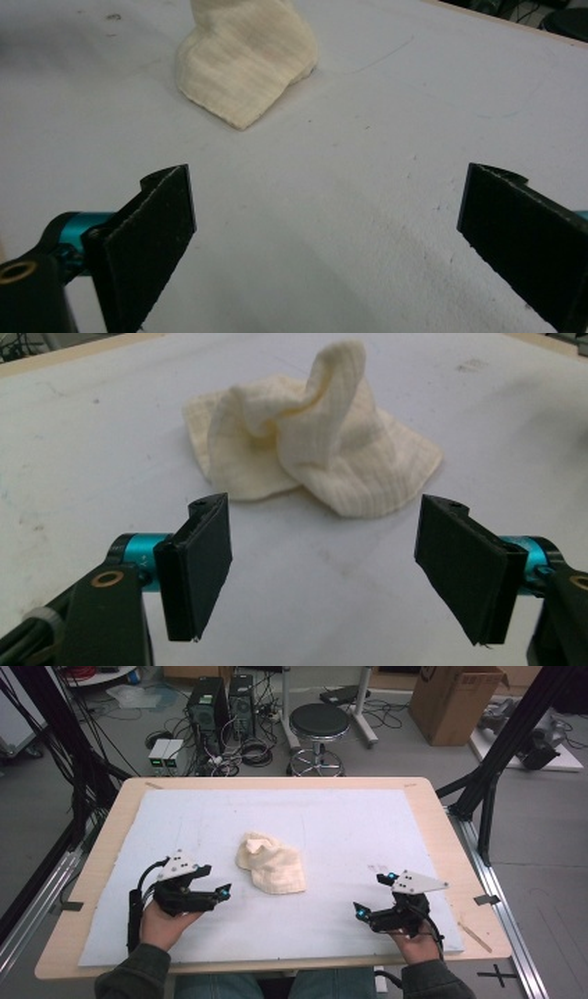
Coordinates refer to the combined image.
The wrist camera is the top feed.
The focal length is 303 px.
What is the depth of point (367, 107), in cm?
24.6
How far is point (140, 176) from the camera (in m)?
0.20
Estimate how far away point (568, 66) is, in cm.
29.1
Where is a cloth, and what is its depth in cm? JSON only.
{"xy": [242, 59], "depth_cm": 25.1}
